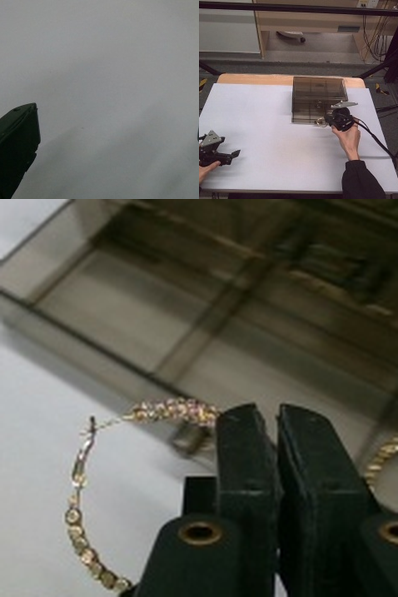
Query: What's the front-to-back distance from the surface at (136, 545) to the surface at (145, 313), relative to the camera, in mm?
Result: ~48 mm
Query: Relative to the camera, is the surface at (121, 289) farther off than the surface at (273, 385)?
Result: Yes
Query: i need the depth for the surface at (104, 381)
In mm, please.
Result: ~196 mm
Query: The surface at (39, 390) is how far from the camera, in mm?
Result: ~205 mm
